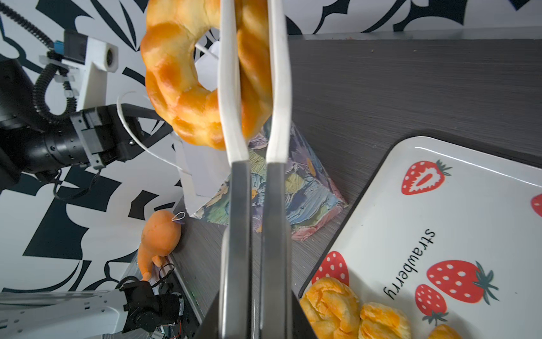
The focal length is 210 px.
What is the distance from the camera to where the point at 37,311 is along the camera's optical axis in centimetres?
33.0

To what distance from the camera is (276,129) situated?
7.6 centimetres

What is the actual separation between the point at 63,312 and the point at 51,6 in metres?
0.565

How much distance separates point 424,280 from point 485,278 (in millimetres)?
61

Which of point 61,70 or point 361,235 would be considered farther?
point 361,235

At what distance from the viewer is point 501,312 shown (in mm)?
261

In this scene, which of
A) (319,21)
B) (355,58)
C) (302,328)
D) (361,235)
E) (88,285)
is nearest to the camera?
(302,328)

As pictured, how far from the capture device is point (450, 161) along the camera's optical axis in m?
0.335

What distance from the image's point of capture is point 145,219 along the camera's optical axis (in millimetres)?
722

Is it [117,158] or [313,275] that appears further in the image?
[313,275]

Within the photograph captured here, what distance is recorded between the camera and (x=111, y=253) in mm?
684

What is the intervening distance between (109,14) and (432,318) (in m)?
0.809

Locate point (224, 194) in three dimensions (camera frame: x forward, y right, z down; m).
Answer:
(0.225, -0.051, 0.025)

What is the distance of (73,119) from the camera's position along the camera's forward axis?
0.227m

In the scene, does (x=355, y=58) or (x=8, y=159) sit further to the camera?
(x=355, y=58)

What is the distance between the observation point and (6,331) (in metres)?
0.289

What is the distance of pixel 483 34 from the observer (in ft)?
1.263

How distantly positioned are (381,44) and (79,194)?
829 mm

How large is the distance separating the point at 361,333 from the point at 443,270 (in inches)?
5.27

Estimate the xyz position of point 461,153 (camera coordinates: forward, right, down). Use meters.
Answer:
(0.328, 0.270, -0.021)

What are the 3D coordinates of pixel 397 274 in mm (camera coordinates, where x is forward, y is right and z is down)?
(322, 183, 143)

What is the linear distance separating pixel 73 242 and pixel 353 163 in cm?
79.9

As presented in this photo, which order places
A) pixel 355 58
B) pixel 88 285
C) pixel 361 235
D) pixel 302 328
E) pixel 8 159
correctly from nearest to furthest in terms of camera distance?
pixel 302 328, pixel 8 159, pixel 361 235, pixel 355 58, pixel 88 285
